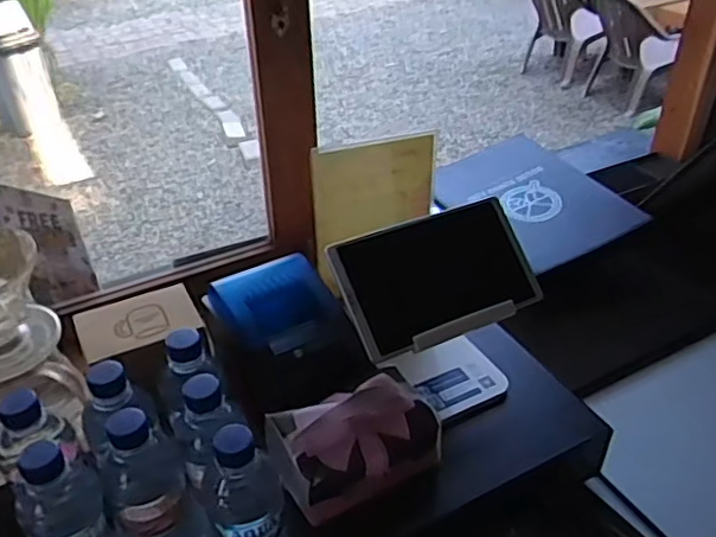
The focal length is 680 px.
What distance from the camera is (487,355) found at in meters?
0.77

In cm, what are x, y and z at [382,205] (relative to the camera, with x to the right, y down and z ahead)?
(2.9, -7.5, 81.7)

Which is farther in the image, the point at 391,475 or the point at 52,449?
the point at 391,475

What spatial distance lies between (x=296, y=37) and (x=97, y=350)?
0.43 m

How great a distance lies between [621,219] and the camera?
3.284ft

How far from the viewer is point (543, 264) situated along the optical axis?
100.6 centimetres

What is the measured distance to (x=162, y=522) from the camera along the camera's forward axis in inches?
22.80

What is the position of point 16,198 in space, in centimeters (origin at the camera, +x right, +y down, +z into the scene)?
(-43.4, -8.8, 87.4)

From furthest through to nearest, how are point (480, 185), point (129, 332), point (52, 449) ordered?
point (480, 185), point (129, 332), point (52, 449)

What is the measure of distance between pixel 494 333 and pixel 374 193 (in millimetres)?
217

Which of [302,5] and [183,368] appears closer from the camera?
[183,368]

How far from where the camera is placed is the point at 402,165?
2.629 feet

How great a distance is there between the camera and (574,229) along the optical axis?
102.5 cm

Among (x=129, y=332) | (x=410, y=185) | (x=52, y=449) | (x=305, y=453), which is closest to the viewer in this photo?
(x=52, y=449)

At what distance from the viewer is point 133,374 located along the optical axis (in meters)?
0.63

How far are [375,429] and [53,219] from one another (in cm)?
52.1

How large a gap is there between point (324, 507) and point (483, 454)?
0.22 meters

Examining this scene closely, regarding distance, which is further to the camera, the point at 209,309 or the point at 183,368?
the point at 209,309

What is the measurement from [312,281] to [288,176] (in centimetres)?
21.7

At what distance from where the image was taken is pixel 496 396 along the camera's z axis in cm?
73.2

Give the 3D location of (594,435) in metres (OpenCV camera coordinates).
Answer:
(0.249, 0.176, 0.708)

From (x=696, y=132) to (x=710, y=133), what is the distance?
2.3 cm

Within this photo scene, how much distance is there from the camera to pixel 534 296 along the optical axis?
715 millimetres
